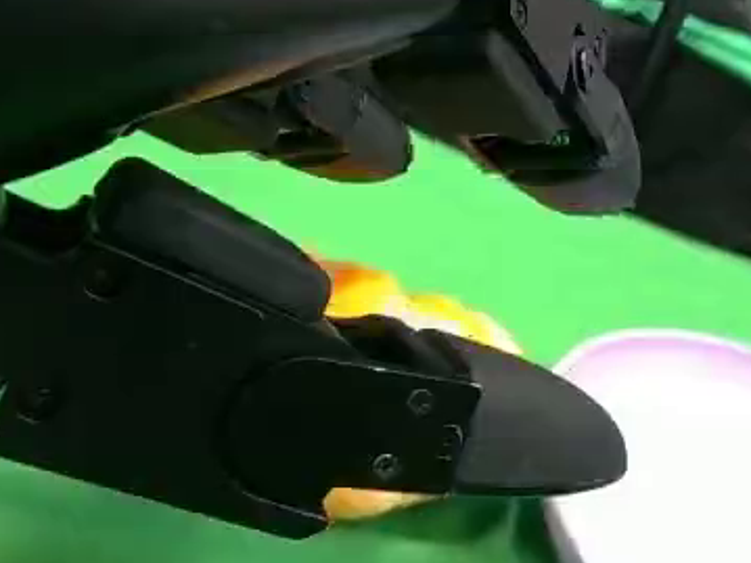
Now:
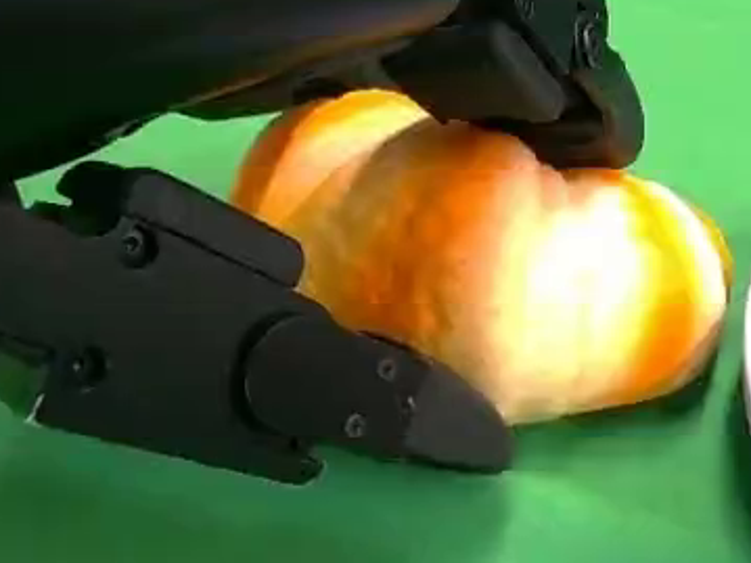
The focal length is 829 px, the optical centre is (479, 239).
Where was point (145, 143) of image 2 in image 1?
hidden
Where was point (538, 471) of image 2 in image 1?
[383, 524]
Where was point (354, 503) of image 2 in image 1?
[243, 538]
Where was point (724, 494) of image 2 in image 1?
[519, 546]
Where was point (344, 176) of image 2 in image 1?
hidden
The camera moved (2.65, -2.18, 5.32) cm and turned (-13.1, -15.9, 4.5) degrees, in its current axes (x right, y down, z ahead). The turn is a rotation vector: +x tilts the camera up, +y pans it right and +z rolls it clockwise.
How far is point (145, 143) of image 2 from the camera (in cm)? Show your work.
In image 1: hidden, so can't triangulate
Depth by eye ≈ 22.7 cm
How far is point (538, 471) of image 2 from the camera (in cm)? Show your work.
In image 1: (383, 524)
Lens distortion: small
Without the rotation = (383, 524) rotated by (13.1, 15.9, -4.5) degrees = (629, 322)
Shift in y = 322 - 471 = -149 px
Pixels from centre = 322 - 239 = 83 px
Depth = (focal length · move down - pixels from centre · move ahead) / shift = (829 · (-2.18) - 83 · 5.32) / (-149) = (-1807.22 - 441.56) / (-149) = -2248.78 / (-149) = 15.1 cm
